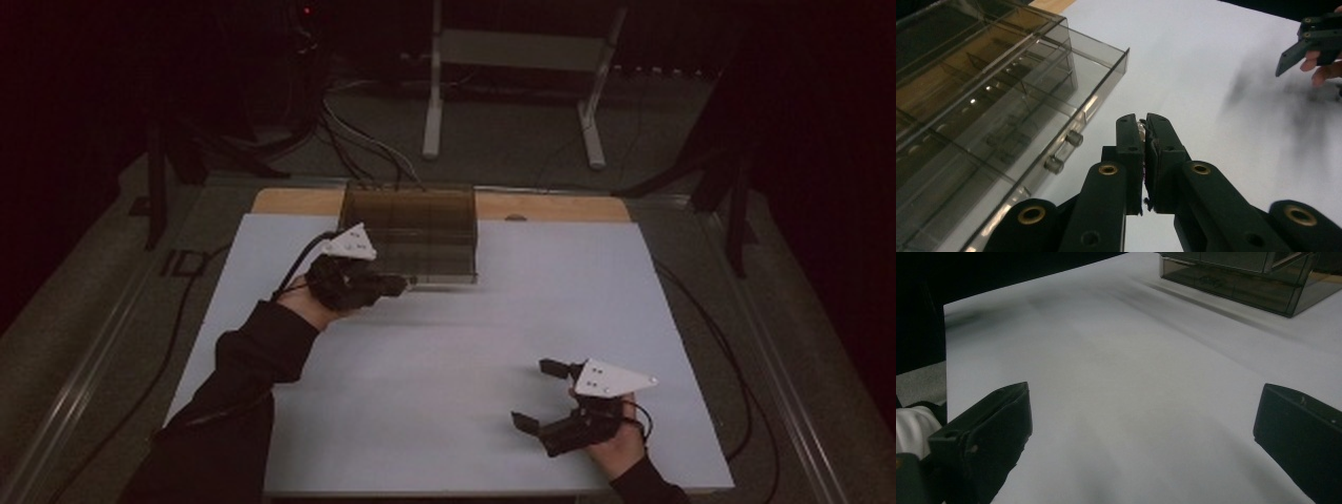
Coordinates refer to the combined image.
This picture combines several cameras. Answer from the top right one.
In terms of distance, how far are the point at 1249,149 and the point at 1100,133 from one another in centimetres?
18.1

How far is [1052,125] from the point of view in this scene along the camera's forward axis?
0.924ft

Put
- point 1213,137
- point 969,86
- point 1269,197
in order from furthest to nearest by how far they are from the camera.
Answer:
point 1213,137, point 1269,197, point 969,86

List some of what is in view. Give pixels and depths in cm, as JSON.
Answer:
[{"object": "box", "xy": [975, 105], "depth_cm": 17.7}]

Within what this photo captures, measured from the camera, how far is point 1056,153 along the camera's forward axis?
16.5cm

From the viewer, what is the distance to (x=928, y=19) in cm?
23.7

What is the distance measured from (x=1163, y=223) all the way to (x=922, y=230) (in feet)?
0.68

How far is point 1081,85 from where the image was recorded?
1.049 ft

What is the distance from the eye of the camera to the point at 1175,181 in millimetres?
78

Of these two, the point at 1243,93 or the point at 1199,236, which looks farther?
the point at 1243,93

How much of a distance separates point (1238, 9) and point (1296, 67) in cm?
17.2

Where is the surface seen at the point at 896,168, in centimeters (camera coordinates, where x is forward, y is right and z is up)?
(14.6, -14.3, -2.7)

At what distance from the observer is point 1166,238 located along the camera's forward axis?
0.21 metres

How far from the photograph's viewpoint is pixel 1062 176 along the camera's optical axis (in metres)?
0.24

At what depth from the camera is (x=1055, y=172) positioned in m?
0.16

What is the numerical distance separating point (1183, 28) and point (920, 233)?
1.458 ft

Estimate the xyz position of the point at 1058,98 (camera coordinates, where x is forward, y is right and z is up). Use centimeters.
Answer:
(27.9, -7.4, 3.4)

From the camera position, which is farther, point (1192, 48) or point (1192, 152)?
point (1192, 48)
